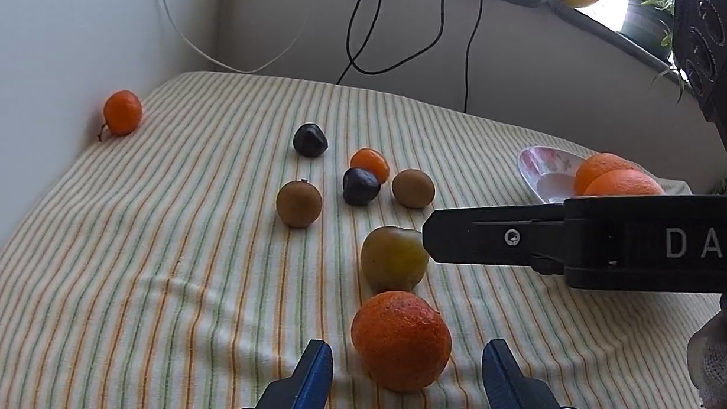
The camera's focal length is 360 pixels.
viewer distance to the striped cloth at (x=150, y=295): 13.2 centimetres.
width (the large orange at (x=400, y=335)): 3.3 centimetres.
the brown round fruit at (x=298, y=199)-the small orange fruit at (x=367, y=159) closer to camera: The brown round fruit.
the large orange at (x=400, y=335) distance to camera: 12.2 centimetres.
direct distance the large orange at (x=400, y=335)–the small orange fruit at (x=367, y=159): 15.0 centimetres.
